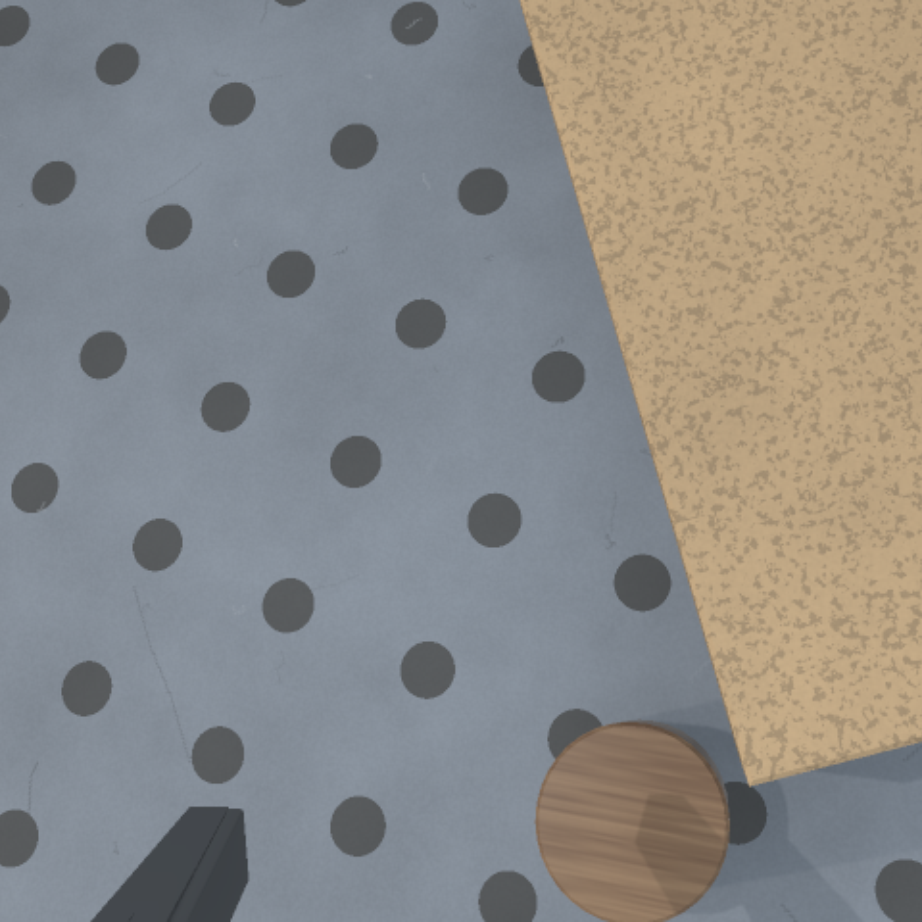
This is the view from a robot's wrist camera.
Input: Please give the three-axis offset from the jaws to the box at (x=890, y=342). [centimeters]
Output: 4.0 right, then 4.1 up, then 7.0 forward
Input: up or down, gripper frame, gripper line to pixel (x=479, y=18), how far
[centimeters]
Output: 10.1 up
Input: Is pixel (x=502, y=888) right of the gripper or left of it?
Output: left
Input: What vertical offset, in the gripper frame, lies between pixel (x=502, y=888) and the gripper's approach axis, in centimeters?
Output: 7.8 down
Input: With respect to the gripper, is pixel (x=362, y=563) located on the left or on the right?
Output: left
Input: How far away from the fingertips is the cylinder at (x=632, y=821), in centimeters? Number only.
Output: 9.0
